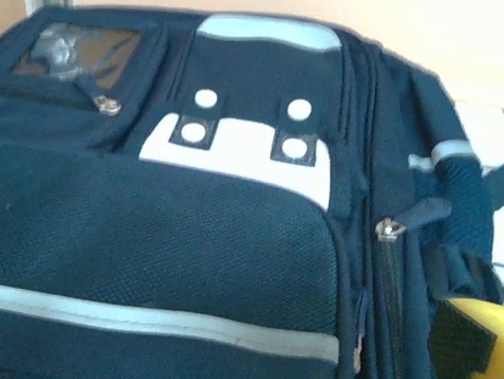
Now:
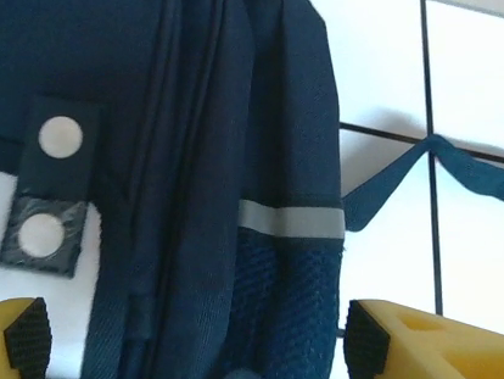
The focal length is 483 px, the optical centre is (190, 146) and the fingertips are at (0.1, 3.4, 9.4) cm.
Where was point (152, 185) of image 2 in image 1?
[353, 131]
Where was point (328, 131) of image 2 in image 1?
[451, 117]
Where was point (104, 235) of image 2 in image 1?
[329, 149]
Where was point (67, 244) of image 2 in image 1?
[309, 152]
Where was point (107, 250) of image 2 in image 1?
[333, 155]
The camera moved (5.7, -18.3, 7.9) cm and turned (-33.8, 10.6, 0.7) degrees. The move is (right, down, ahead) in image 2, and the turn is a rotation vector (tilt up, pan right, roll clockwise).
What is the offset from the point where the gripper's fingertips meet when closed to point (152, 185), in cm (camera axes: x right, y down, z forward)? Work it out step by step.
Match in image 1: (353, 131)
Lens distortion: small
Corrected for the turn = (353, 131) rotated by (33.8, -10.6, -0.7) degrees = (278, -193)
Shift in y = -193 - 185 = -378 px
Pixels from centre = -193 - 146 = -339 px
Depth = (focal length * move down - pixels from centre * move ahead) / shift = (483 * (-18.3) - (-339) * 7.9) / (-378) = (-8838.9 - (-2678.1)) / (-378) = -6160.8 / (-378) = 16.3 cm
Right of the camera = (x - centre x) * depth / focal length = (152 - 190) * 16.3 / 483 = -1.3 cm
Down from the camera = (y - centre y) * depth / focal length = (185 - 146) * 16.3 / 483 = 1.3 cm
From the fingertips = (right, down, depth) - fingertips = (-1.3, 1.3, 16.3) - (0.1, 3.4, 9.4) = (-1.4, -2.1, 6.9) cm
Is that point where the fingertips would close? no
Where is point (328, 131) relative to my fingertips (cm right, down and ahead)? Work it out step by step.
Match in image 1: (451, 117)
Lens distortion: small
Corrected for the turn = (451, 117) rotated by (33.8, -10.6, -0.7) degrees = (387, -206)
Shift in y = -206 - 131 = -337 px
Pixels from centre = -206 - 146 = -352 px
Depth = (focal length * move down - pixels from centre * move ahead) / shift = (483 * (-18.3) - (-352) * 7.9) / (-337) = (-8838.9 - (-2780.8)) / (-337) = -6058.1 / (-337) = 18.0 cm
Right of the camera = (x - centre x) * depth / focal length = (328 - 190) * 18.0 / 483 = 5.1 cm
Down from the camera = (y - centre y) * depth / focal length = (131 - 146) * 18.0 / 483 = -0.6 cm
From the fingertips = (right, down, depth) - fingertips = (5.1, -0.6, 18.0) - (0.1, 3.4, 9.4) = (5.0, -4.0, 8.6) cm
Is that point where the fingertips would close? no
